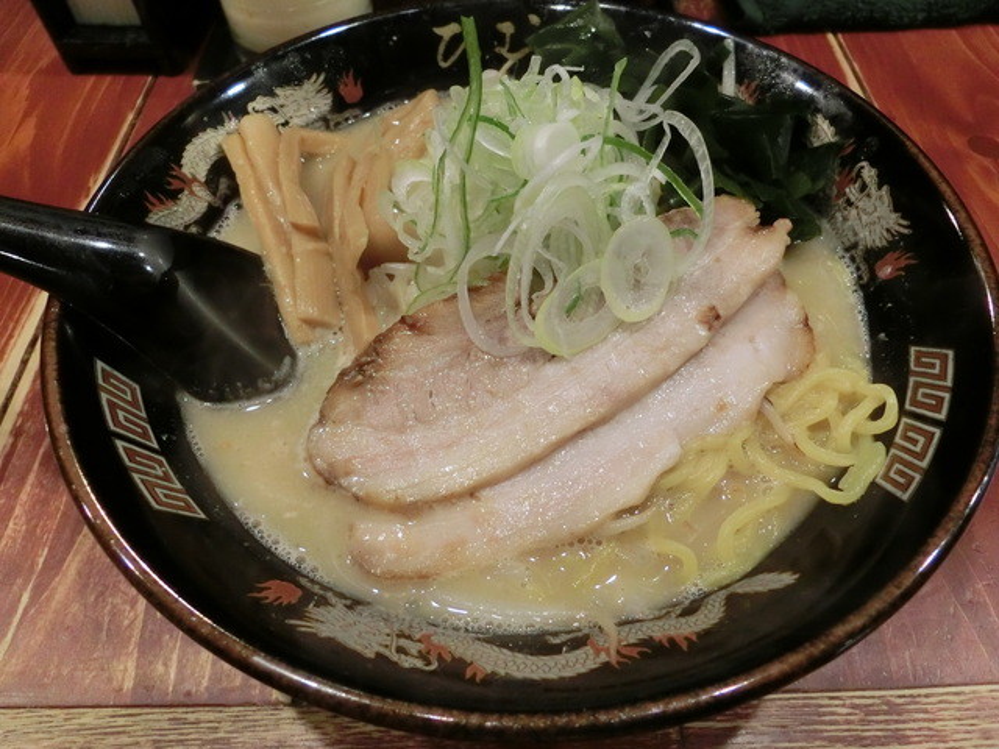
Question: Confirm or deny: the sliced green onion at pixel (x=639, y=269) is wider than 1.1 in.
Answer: Nope.

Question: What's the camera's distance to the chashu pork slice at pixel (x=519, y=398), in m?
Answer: 0.204 m.

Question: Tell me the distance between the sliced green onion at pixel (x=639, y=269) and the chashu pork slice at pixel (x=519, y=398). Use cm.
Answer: 3.7 cm.

